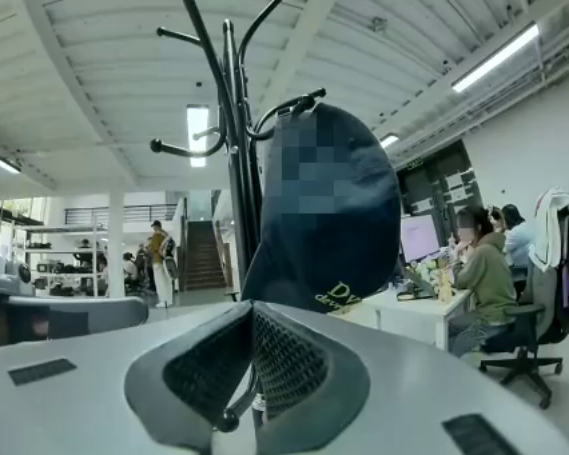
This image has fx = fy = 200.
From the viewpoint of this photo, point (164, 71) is 4 ft away.
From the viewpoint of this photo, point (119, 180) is 10 ft away.
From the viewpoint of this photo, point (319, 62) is 5 ft away.
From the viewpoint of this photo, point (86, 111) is 4 ft away.
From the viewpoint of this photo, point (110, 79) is 4 ft away.
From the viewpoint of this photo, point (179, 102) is 6 ft away.
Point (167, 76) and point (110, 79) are 2 ft apart.
